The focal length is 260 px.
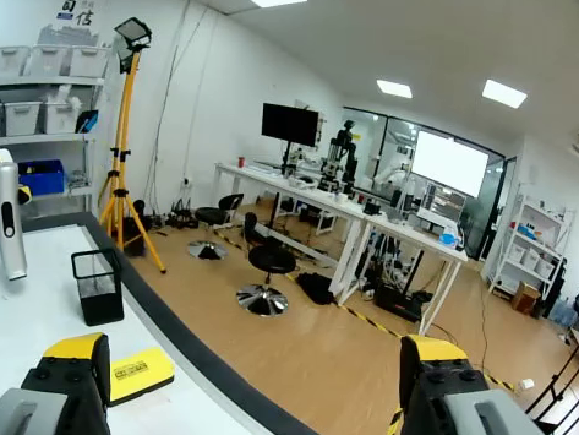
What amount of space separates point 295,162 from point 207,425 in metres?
3.324

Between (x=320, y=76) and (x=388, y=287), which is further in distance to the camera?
(x=320, y=76)

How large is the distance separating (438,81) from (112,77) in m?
4.125

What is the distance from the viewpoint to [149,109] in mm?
2155

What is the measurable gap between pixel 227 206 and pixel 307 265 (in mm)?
1031

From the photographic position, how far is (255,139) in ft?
11.891

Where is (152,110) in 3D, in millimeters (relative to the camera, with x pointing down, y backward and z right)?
(-1102, -2183, -1345)

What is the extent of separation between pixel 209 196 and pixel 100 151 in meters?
1.590

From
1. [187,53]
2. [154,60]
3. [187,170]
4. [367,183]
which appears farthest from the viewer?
[367,183]

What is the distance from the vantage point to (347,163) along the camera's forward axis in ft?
12.917

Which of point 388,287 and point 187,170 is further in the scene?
point 187,170

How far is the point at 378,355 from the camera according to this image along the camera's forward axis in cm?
145.3

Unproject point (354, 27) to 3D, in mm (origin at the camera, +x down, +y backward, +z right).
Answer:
(-2231, -2388, 850)

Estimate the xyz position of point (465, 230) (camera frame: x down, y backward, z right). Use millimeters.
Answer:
(244, -4690, 3887)

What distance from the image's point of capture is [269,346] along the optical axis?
1360 millimetres

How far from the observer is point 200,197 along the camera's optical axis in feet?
10.230

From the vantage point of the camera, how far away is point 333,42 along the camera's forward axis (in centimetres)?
293.0

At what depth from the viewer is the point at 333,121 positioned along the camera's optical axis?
17.696 feet

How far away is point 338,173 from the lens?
135.84 inches

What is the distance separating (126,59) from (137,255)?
5.592ft

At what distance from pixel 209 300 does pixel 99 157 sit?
1670 mm

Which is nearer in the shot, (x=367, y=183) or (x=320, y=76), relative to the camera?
(x=367, y=183)

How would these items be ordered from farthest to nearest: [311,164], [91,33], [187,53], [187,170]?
[311,164] > [187,170] > [187,53] > [91,33]
